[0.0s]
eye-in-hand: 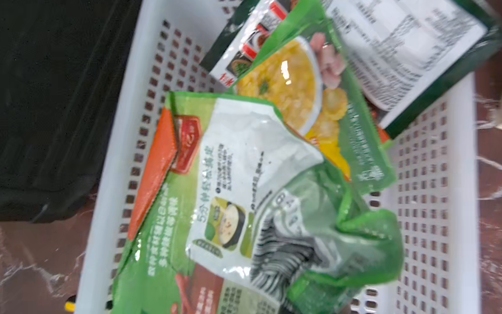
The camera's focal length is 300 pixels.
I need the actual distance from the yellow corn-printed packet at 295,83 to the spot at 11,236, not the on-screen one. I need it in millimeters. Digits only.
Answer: 381
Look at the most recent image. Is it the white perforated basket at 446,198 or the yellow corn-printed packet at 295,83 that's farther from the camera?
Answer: yellow corn-printed packet
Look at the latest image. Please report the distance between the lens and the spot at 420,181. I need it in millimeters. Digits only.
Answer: 222
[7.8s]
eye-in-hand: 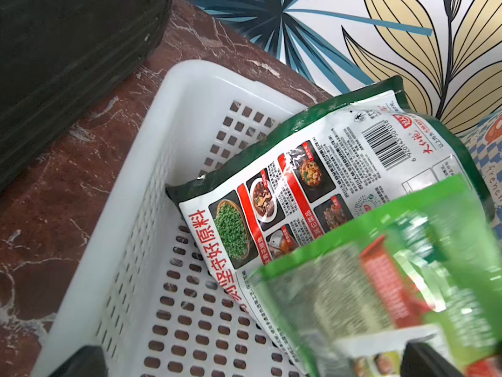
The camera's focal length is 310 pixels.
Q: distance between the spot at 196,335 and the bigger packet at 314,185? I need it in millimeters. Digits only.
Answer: 136
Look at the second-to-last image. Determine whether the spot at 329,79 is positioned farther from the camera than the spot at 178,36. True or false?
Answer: false
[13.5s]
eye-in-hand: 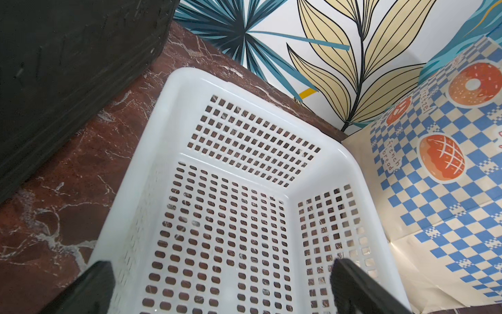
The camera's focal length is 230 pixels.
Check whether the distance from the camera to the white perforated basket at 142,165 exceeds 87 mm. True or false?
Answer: true
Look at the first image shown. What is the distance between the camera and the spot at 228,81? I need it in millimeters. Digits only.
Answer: 300
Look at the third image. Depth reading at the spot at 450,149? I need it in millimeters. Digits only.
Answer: 292
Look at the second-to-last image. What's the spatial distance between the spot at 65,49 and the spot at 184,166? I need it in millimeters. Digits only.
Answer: 115
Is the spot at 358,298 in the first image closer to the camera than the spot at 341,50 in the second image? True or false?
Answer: true
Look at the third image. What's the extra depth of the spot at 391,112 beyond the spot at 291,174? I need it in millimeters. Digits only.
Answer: 77
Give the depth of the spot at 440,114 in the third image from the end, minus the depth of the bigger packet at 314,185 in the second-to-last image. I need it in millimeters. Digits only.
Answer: -47
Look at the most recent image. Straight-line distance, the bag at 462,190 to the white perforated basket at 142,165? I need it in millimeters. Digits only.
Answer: 333
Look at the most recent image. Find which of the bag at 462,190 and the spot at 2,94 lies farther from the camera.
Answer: bag at 462,190
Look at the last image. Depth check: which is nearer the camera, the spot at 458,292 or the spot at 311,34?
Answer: spot at 458,292
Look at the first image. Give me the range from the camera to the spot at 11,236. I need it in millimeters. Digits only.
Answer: 407
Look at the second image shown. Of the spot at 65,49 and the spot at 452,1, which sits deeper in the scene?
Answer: spot at 452,1
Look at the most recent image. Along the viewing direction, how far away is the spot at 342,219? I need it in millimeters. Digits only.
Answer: 298
